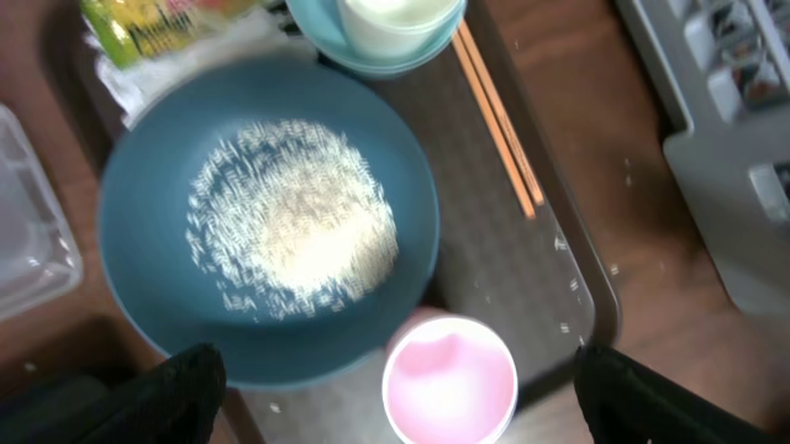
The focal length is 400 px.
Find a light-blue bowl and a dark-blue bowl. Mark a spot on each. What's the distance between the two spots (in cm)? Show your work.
Light-blue bowl: at (327, 24), depth ≈ 25.8 cm
Dark-blue bowl: at (280, 353), depth ≈ 26.4 cm
Difference across the image ≈ 21.8 cm
Depth difference = 26.4 - 25.8 = 0.6 cm
Total distance = √(difference across the image² + depth difference²) = √(21.8² + 0.6²) = 21.8 cm
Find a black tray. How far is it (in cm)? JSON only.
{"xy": [527, 285], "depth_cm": 31.5}
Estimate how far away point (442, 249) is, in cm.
30.6
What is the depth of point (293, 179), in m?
0.287
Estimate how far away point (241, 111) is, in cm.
27.2
